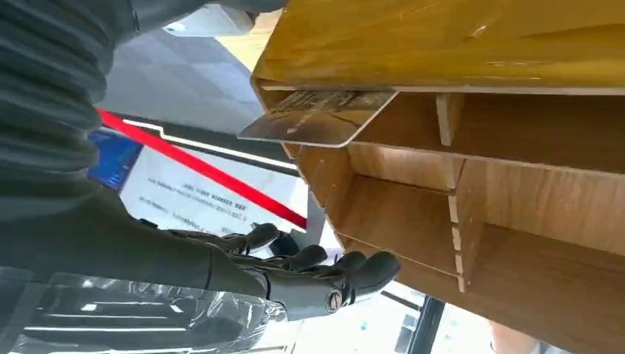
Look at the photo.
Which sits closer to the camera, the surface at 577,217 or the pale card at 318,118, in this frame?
the pale card at 318,118
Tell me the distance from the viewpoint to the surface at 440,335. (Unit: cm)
roughly 306.8 cm
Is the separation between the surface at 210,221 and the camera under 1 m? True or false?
false
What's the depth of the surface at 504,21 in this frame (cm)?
roughly 10.3 cm
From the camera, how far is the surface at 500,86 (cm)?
roughly 9.9 cm
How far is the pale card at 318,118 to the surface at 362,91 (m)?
roughly 0.025 m
